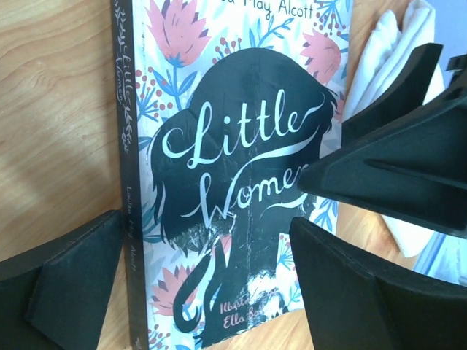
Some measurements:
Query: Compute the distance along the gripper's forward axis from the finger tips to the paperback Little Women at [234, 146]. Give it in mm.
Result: 30 mm ahead.
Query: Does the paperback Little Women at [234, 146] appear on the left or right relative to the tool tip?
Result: I'm going with right.
